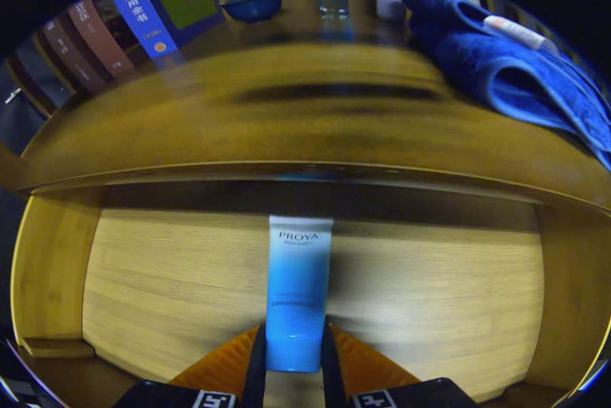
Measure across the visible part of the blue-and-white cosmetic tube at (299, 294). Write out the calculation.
Physical span: about 3.1 cm
Edges: (267, 292), (325, 296)
Span in the image = sqrt((325 - 267)^2 + (296 - 292)^2) = 58 px
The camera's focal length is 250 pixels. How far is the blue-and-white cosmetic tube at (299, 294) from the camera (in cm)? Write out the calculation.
Distance from the camera = focal length * physical span / span in the image = 250 * 3.1 / 58 = 13.4 cm
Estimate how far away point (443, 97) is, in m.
0.076
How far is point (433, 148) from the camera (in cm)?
6.6
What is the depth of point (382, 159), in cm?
6.8
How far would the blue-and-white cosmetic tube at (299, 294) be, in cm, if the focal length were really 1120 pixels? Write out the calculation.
Distance from the camera = focal length * physical span / span in the image = 1120 * 3.1 / 58 = 59.9 cm
